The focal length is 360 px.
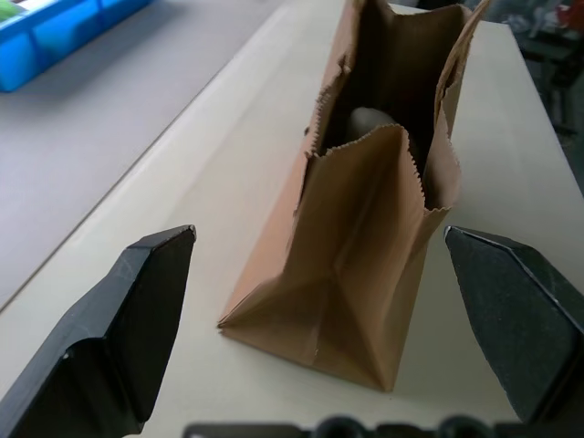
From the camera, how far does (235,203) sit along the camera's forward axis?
0.269 meters

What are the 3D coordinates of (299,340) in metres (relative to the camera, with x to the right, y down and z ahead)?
(0.005, 0.066, 0.197)

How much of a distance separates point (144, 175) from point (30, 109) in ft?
0.475

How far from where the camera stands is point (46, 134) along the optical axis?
0.990 ft

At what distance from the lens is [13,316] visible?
19.8 cm

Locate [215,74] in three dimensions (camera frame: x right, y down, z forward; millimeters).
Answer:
(-82, -160, 395)

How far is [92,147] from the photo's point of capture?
11.64 inches

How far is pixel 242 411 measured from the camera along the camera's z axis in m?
0.173

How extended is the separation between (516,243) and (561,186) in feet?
0.998

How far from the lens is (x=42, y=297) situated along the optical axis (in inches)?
8.13

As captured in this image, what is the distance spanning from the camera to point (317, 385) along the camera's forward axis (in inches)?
7.18

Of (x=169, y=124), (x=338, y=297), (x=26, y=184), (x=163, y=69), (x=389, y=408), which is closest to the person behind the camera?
(x=389, y=408)

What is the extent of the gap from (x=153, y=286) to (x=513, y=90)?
1.636 ft

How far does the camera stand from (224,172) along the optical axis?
291 millimetres

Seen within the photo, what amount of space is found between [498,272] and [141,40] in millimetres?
481

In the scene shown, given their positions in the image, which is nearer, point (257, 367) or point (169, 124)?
point (257, 367)

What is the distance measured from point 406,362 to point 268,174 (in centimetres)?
17.2

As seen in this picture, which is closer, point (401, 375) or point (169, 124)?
point (401, 375)

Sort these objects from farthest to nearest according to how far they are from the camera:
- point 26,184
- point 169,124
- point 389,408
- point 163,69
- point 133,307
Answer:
point 163,69 → point 169,124 → point 26,184 → point 389,408 → point 133,307

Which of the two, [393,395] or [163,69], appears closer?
[393,395]

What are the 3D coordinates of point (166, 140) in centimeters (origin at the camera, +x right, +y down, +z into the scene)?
(-10.7, -6.8, 31.0)

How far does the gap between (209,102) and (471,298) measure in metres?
0.322

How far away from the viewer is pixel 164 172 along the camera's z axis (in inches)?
11.22
